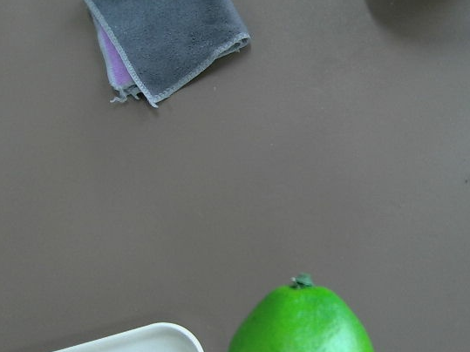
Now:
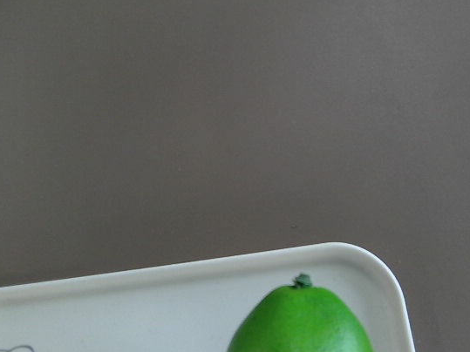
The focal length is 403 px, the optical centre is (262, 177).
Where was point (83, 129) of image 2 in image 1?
out of view
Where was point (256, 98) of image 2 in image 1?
[104, 215]
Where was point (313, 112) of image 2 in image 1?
[144, 222]
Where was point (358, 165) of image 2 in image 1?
[178, 259]
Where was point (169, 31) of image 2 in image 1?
[36, 167]
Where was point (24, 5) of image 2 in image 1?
out of view
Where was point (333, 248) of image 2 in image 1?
[159, 326]
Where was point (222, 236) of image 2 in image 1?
[89, 323]
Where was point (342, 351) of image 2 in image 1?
moved
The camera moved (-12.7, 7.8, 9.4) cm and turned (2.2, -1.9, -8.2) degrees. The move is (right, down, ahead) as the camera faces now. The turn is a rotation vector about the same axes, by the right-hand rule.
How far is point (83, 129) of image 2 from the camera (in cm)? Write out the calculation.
Same point in image 1: out of view, so can't triangulate
Estimated depth ~ 27.4 cm
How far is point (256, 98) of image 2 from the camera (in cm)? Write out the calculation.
Same point in image 1: (104, 215)
Lens distortion: small
With the camera's turn undone = (104, 215) rotated by (-2.2, 1.9, 8.2) degrees = (114, 208)
Disparity in x = 114 - 256 = -142 px
Pixels from centre = 114 - 262 = -148 px
Depth = (focal length * move right - pixels from centre * move ahead) / disparity = (403 * (-12.7) - (-148) * 9.4) / (-142) = (-5118.1 - (-1391.2)) / (-142) = -3726.9 / (-142) = 26.2 cm
